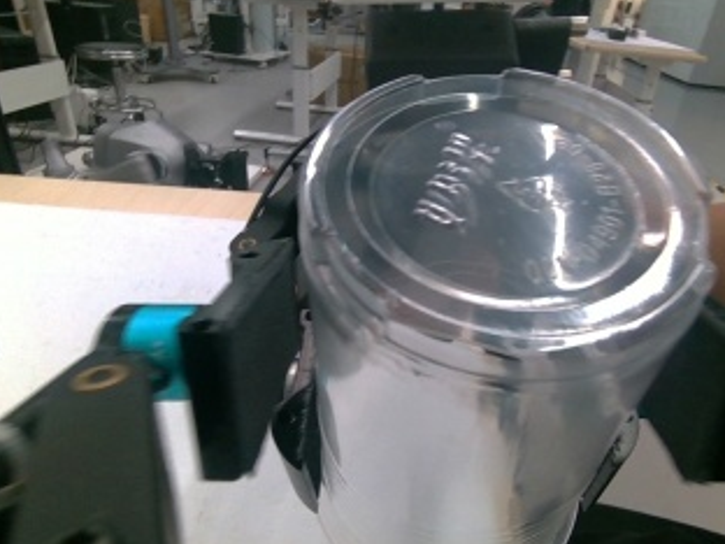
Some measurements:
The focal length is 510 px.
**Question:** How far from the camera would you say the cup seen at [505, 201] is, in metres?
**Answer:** 0.08

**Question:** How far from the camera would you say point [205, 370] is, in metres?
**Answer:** 0.08

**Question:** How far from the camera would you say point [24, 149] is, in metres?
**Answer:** 2.31

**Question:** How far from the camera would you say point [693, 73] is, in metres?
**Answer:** 4.63

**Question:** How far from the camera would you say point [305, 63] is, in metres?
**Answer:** 2.49

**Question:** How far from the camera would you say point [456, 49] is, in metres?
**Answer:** 0.15

